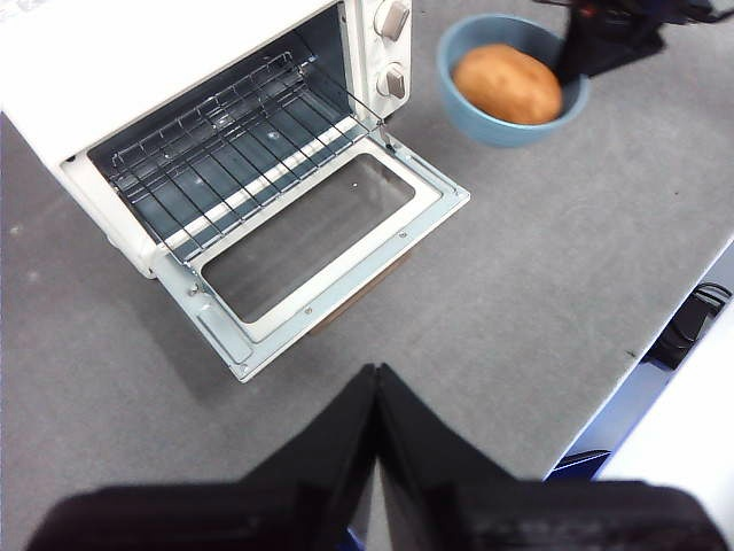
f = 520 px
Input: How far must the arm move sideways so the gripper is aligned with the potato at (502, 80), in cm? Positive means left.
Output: -10.0
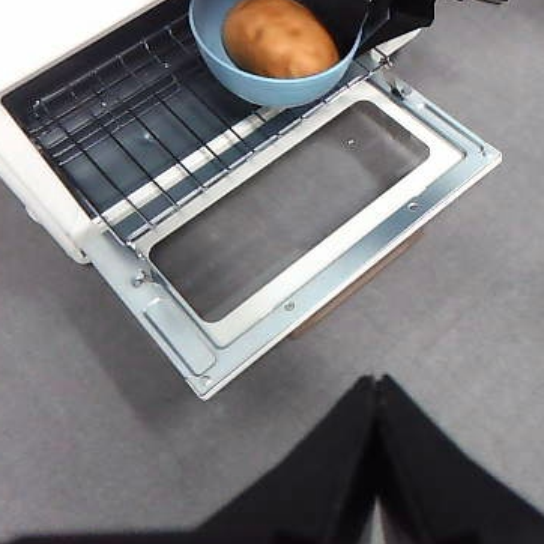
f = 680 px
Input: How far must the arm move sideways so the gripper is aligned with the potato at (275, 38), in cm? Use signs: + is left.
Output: 7.0
